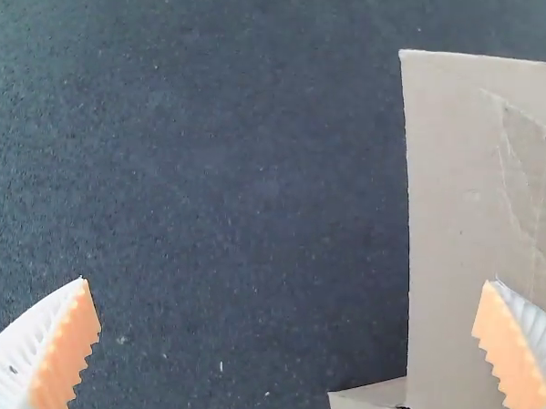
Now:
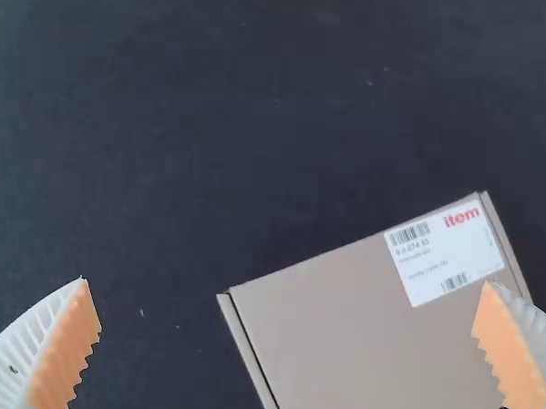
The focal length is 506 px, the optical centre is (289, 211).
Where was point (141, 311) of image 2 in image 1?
[224, 367]
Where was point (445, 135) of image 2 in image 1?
out of view
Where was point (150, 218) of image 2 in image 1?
[262, 241]
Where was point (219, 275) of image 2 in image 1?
[339, 340]
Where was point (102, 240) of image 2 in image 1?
[185, 254]
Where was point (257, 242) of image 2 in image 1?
[394, 306]
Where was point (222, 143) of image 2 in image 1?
[374, 164]
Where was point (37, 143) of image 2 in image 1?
[112, 88]
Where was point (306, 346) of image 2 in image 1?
out of view
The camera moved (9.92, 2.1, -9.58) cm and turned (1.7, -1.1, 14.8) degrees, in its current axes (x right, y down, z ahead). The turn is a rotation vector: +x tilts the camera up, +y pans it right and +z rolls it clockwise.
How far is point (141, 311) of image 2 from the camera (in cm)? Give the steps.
In image 1: (224, 367)
Lens distortion: too large to triangulate
Depth by eye ≈ 34.1 cm
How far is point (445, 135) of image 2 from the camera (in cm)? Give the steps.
In image 1: out of view, so can't triangulate
Depth by eye ≈ 40.7 cm
